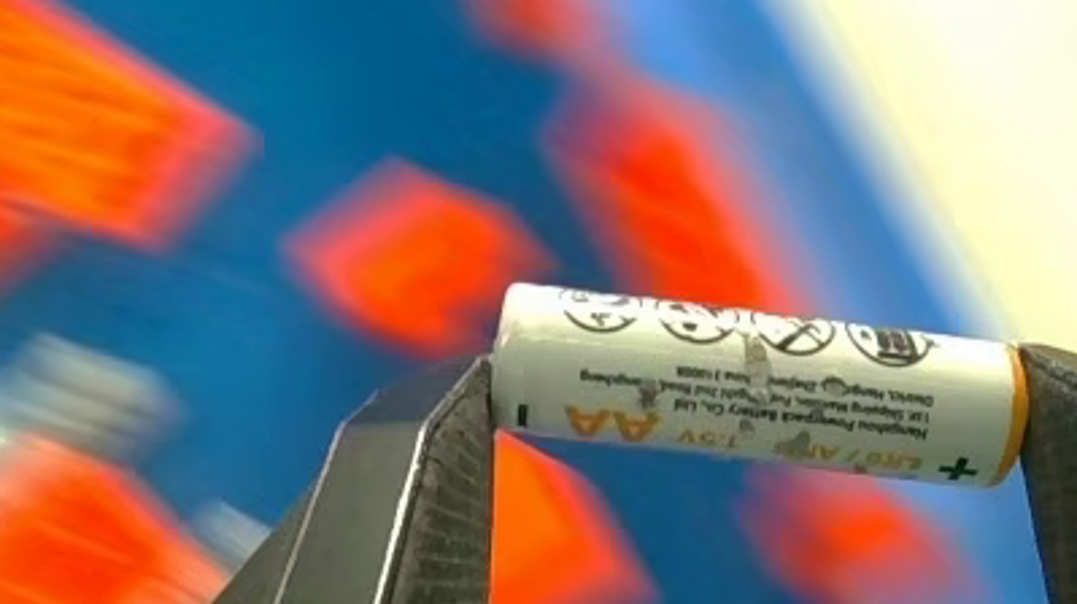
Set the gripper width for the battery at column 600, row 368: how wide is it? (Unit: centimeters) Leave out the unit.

1.4

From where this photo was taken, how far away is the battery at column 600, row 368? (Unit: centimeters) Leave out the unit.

9.8

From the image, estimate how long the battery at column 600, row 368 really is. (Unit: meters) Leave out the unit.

0.049

